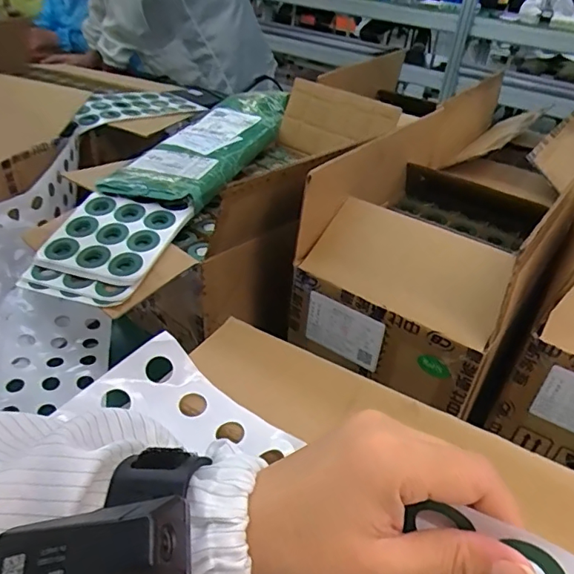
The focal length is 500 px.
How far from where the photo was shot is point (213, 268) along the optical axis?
49.6cm

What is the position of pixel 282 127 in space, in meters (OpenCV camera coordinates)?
(-0.006, -0.238, 0.747)

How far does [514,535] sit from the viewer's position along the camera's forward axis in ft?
0.631

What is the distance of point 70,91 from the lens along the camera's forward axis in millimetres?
753

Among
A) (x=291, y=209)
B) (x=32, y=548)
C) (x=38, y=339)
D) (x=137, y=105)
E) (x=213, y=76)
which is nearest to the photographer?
(x=32, y=548)

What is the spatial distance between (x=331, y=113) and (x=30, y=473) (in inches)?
22.42

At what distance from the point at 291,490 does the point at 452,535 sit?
64 mm

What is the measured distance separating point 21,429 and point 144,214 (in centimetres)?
32.0

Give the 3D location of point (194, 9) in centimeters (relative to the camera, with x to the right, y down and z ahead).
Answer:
(-24.6, -73.9, 133.7)

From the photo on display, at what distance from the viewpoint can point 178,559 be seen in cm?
16.8

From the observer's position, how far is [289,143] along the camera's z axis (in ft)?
2.460

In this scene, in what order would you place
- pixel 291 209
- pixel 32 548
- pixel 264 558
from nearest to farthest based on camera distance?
pixel 32 548 → pixel 264 558 → pixel 291 209

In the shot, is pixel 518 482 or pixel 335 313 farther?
pixel 335 313

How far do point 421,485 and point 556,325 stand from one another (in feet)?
0.990

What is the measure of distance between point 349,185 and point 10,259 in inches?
16.19

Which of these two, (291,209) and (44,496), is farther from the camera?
(291,209)

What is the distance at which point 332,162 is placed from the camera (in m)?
0.467

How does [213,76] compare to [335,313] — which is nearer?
[335,313]

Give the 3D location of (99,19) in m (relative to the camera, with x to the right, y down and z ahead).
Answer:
(-0.447, -0.636, 1.196)

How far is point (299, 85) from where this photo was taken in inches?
27.63

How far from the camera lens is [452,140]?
0.712 metres

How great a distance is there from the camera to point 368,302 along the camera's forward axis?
45.4 cm

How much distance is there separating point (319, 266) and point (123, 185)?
232 millimetres
